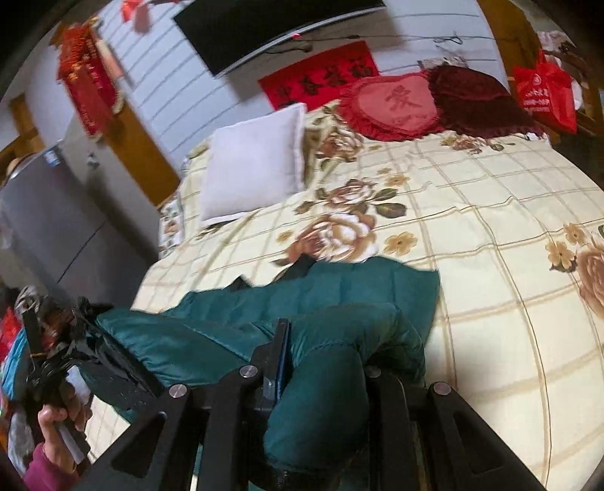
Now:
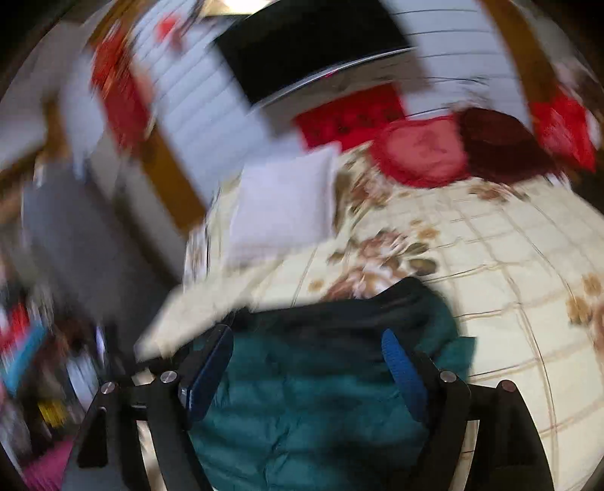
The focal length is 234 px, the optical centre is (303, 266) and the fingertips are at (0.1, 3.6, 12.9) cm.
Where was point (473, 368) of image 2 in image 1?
[442, 309]
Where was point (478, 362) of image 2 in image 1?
[448, 302]
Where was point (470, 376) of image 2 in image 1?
[440, 317]
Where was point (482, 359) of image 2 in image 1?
[453, 299]
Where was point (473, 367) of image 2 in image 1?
[443, 307]
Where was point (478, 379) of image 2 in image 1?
[450, 321]
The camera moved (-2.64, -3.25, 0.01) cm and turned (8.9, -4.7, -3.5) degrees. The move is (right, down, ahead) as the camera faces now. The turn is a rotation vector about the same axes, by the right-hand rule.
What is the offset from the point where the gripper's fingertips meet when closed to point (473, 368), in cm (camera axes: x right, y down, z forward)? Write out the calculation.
Same point in image 1: (442, 309)
Lens distortion: too large to triangulate
Depth by eye ≈ 22.1 cm
Right of the camera ≈ 21.9 cm
Down from the camera ≈ 13.3 cm
Offset = (right, down, depth) - fingertips = (21.9, 13.3, 22.1) - (0.1, 3.6, 12.9) = (21.8, 9.7, 9.2) cm
Would closing now pinch that exact spot? no
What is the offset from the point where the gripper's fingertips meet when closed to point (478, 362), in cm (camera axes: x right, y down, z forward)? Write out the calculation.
Same point in image 1: (448, 302)
Lens distortion: too large to triangulate
Depth by eye ≈ 22.2 cm
Right of the camera ≈ 22.8 cm
Down from the camera ≈ 12.6 cm
Offset = (right, down, depth) - fingertips = (22.8, 12.6, 22.2) - (0.1, 3.6, 12.9) = (22.7, 9.0, 9.3) cm
Would closing now pinch that exact spot? no
